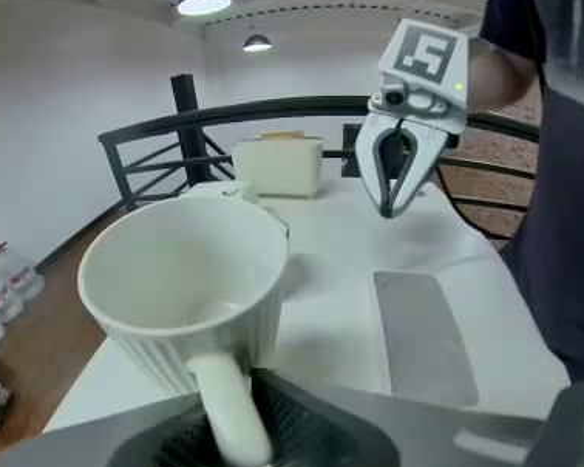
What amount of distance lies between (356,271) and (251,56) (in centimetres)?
433.4

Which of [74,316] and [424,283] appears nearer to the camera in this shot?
[424,283]

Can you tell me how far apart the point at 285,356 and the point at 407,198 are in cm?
20.7

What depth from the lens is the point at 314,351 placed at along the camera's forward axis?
0.786ft

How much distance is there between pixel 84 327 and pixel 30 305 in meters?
0.753

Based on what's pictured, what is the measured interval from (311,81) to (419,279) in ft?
13.322

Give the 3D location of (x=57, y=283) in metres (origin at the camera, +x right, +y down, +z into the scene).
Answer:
(-1.914, 0.374, 1.283)

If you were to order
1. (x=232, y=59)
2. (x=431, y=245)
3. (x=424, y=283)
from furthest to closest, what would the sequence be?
(x=232, y=59)
(x=431, y=245)
(x=424, y=283)

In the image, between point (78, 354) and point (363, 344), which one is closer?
point (363, 344)

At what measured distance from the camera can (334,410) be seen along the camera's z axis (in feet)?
0.214

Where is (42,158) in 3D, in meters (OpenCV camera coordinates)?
(-2.101, -0.760, 1.284)

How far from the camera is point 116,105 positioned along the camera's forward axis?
2.007 m

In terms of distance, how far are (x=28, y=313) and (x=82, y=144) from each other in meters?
1.691

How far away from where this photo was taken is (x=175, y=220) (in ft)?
0.394

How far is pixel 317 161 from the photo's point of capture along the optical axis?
523mm

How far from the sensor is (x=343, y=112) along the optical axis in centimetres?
82.0

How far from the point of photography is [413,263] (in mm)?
362

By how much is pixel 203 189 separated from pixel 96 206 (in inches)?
95.72

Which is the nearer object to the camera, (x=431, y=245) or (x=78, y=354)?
(x=431, y=245)

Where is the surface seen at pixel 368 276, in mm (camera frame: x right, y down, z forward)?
(113, 60, 340)

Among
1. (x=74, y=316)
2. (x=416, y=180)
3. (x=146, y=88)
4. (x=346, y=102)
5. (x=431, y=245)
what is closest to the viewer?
(x=416, y=180)

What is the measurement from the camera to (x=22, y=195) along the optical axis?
113.2cm

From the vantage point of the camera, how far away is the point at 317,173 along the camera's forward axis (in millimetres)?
543
